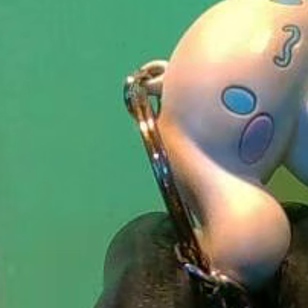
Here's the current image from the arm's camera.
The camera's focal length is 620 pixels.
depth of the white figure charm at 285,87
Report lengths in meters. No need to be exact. About 0.08 meters.
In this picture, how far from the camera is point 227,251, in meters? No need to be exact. Somewhere near 0.08 meters.
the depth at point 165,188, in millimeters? Roughly 85 millimeters from the viewpoint.
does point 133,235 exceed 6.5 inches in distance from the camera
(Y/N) N
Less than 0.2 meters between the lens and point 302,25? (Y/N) Y
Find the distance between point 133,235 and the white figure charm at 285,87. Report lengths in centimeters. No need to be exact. I'd say 3 centimeters.
